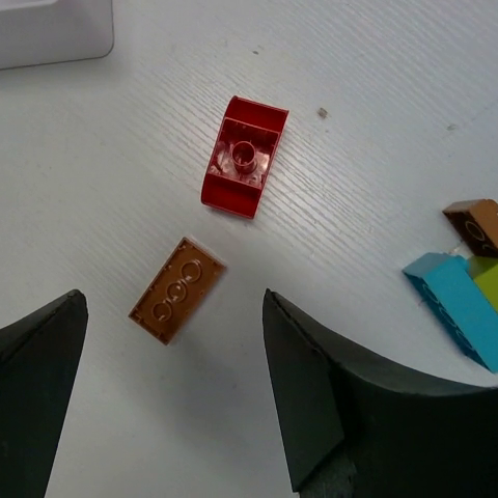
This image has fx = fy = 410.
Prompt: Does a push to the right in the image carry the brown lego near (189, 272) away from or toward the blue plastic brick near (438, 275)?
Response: Toward

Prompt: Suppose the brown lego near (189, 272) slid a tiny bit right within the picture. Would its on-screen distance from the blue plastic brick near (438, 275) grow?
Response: No

